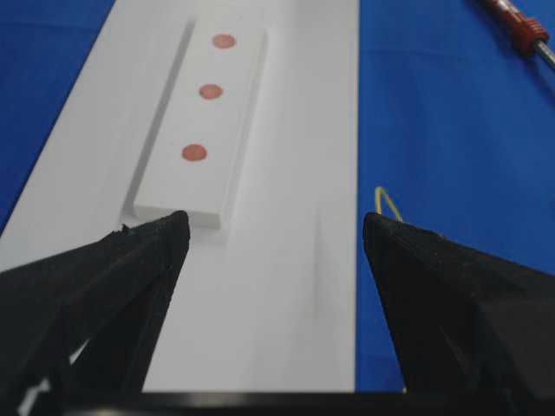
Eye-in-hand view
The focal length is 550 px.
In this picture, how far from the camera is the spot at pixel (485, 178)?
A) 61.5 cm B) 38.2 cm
B
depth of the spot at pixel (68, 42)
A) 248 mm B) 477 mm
B
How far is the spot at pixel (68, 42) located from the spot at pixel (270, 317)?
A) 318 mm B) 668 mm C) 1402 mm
A
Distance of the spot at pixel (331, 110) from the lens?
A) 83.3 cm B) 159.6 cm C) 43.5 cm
C
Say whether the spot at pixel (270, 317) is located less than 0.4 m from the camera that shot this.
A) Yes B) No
A
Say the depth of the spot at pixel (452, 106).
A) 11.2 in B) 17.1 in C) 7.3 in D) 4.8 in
B
